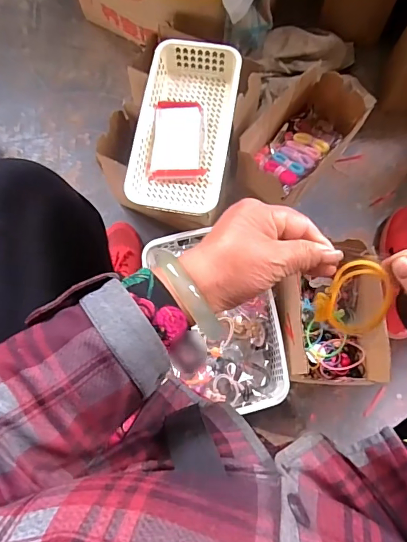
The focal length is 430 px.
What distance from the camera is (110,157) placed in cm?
68.4

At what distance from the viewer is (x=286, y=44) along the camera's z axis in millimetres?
817

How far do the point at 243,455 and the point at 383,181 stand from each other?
2.266ft

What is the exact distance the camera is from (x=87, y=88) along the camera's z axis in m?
0.90

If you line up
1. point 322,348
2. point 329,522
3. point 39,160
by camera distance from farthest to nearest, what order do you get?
point 39,160, point 322,348, point 329,522

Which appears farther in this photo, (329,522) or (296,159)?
(296,159)

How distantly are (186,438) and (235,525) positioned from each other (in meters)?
0.11

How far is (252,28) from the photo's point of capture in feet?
2.40

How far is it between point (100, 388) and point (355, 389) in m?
0.59

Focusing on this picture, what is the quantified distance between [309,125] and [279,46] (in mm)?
174

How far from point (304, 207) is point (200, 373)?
37.5 cm

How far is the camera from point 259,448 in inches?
13.23

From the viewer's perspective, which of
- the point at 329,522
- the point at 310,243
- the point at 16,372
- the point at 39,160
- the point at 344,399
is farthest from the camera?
the point at 39,160

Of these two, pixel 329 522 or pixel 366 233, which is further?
pixel 366 233

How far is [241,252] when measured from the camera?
28.5 centimetres

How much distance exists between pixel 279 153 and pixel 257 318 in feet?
0.98

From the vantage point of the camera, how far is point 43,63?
921mm

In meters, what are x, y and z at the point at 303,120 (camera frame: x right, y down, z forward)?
(0.184, -0.279, 0.795)

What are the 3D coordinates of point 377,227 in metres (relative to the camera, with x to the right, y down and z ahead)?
(0.331, -0.082, 0.820)

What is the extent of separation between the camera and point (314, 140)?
0.75 m

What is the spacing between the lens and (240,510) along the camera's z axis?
20.9 centimetres

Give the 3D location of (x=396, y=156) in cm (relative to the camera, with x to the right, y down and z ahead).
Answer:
(39.1, -23.3, 87.4)
